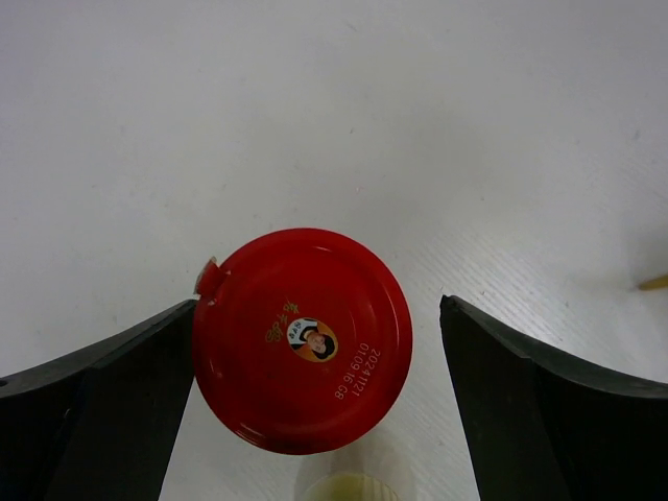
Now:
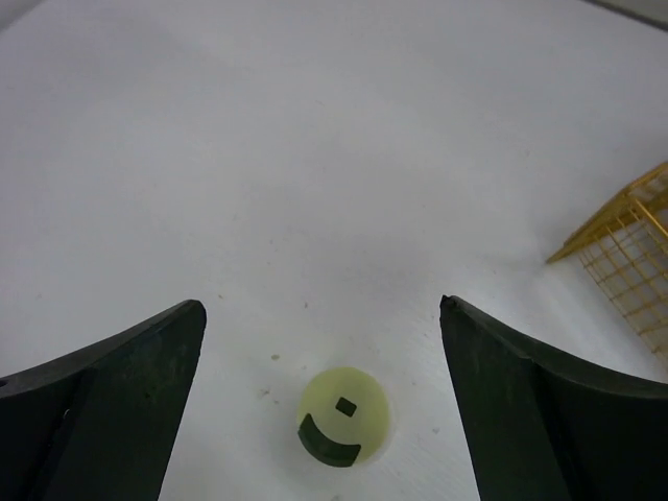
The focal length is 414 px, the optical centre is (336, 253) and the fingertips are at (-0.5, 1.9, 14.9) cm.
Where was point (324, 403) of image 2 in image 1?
out of view
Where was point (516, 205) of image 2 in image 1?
[608, 202]
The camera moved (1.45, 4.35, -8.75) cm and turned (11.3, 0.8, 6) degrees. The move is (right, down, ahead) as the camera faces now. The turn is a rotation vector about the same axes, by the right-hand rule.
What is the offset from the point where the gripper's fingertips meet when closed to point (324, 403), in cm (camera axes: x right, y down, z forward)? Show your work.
Match in image 1: out of view, so can't triangulate
Estimated depth ≈ 20.6 cm
Right of the camera = (x − centre x) × depth ÷ focal length = (324 − 336) × 20.6 ÷ 414 = -0.6 cm
Down from the camera = (y − centre y) × depth ÷ focal length = (403 − 253) × 20.6 ÷ 414 = 7.5 cm
Offset = (right, down, depth) − fingertips = (-0.6, 7.5, 20.6) − (-0.5, 1.9, 14.9) = (-0.1, 5.6, 5.7) cm
Between the fingers? no
